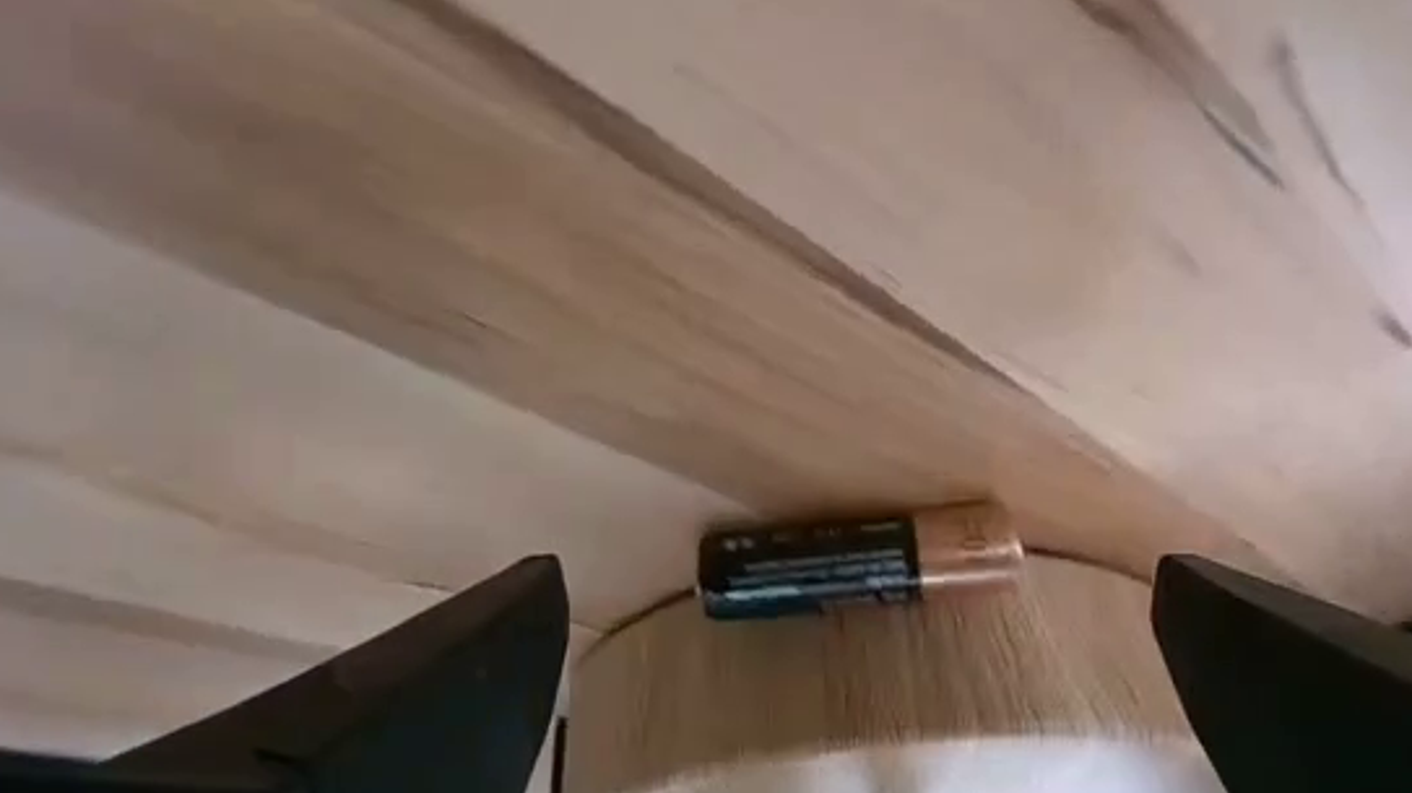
Q: After spinning the image a half circle, would the round wooden disc lie left or right of centre?
A: Left
Q: To slide the round wooden disc away from the centre of the photo, which side of it should I push, left or right?
A: Left
Q: Reading the image line by line, starting at the top like a page of text, which of the black-and-copper battery at pixel <877, 560> or the round wooden disc comes earlier?
A: The black-and-copper battery
